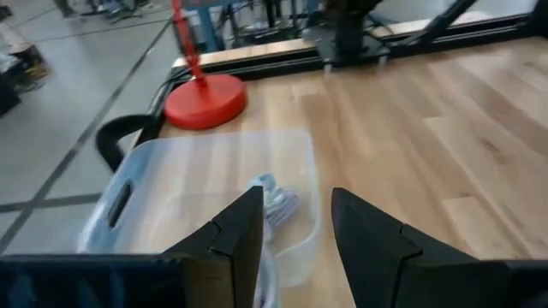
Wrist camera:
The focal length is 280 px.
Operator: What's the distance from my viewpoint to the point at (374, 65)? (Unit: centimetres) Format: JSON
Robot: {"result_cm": 56.0}
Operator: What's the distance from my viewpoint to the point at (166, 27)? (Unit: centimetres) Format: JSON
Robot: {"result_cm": 423.4}
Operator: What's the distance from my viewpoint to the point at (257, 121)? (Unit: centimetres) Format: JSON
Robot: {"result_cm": 46.1}
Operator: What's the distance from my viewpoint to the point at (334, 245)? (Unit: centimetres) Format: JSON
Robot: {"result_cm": 27.7}
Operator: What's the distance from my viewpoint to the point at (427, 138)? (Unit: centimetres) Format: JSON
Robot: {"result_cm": 37.8}
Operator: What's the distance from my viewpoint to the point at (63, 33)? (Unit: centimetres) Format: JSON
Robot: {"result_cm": 432.5}
